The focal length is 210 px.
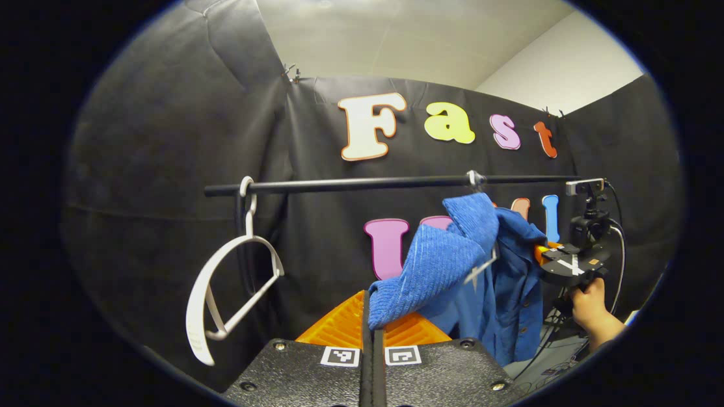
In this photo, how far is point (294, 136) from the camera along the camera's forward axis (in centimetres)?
71.7

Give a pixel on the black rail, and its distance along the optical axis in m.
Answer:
(379, 184), 0.279 m

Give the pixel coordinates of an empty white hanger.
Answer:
(229,296)

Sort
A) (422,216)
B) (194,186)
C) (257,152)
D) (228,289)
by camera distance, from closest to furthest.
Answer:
(194,186), (228,289), (257,152), (422,216)

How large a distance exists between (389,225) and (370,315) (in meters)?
0.596

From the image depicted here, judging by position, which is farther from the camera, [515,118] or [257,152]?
[515,118]

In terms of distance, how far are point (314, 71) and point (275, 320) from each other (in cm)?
223.6

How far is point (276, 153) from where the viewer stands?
63.3cm

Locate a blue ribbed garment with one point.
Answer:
[470, 263]

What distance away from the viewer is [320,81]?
2.533 feet

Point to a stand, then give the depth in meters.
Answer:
[529,179], 0.331 meters

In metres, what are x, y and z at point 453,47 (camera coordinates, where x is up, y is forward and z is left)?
(1.646, 1.253, -0.827)

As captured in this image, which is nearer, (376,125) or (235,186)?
(235,186)

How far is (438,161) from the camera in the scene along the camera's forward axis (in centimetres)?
71.5

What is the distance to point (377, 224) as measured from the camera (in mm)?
691

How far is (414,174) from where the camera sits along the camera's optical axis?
0.711 meters

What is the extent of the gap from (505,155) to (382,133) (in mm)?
558

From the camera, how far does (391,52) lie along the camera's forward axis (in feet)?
4.675

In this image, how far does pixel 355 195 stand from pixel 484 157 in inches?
21.61

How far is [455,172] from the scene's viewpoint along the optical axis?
2.328ft

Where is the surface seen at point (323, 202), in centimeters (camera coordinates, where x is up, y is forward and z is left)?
(0.3, 69.8, 13.1)
